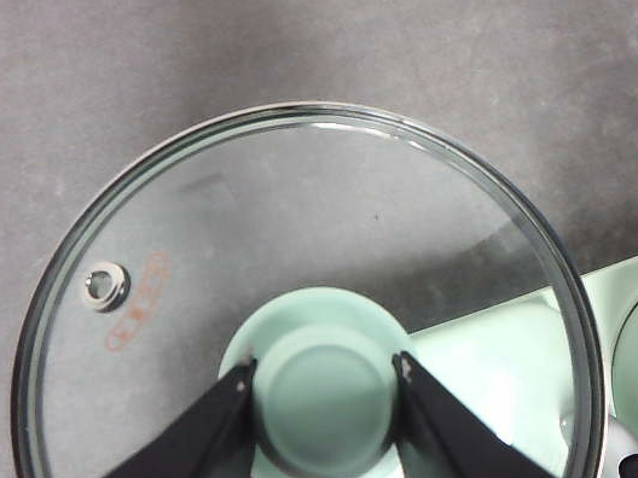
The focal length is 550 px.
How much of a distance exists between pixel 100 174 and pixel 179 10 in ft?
0.461

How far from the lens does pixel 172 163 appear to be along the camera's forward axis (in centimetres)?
15.1

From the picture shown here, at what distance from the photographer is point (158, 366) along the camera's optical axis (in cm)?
36.6

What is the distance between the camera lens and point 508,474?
7.4 cm

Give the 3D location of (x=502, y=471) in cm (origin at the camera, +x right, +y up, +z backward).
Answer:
(2.5, -3.2, -7.5)

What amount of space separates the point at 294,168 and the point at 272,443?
30.4 centimetres

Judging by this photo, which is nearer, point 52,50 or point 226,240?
point 226,240

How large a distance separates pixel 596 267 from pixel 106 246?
35.4 cm

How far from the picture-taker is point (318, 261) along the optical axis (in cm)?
38.3

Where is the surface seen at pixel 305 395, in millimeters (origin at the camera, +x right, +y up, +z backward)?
(-3, -29, -102)

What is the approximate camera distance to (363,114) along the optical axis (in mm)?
154

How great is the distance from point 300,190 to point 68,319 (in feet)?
0.826

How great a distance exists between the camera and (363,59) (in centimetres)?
42.0

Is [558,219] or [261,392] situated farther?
[558,219]

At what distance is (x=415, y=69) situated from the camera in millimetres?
421

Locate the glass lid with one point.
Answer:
(294, 228)

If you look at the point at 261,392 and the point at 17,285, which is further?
the point at 17,285

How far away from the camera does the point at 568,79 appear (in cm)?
42.4
